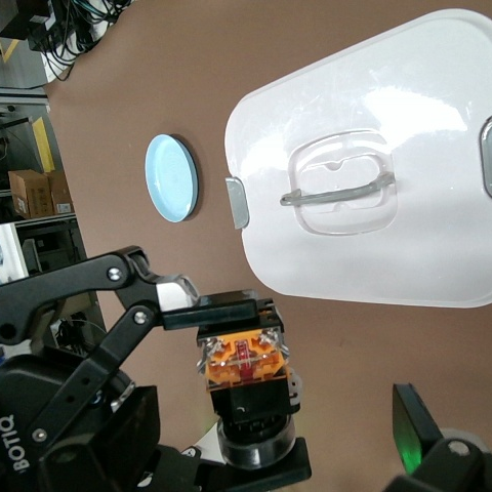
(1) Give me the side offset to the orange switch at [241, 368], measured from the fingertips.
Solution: left: 1.3 centimeters
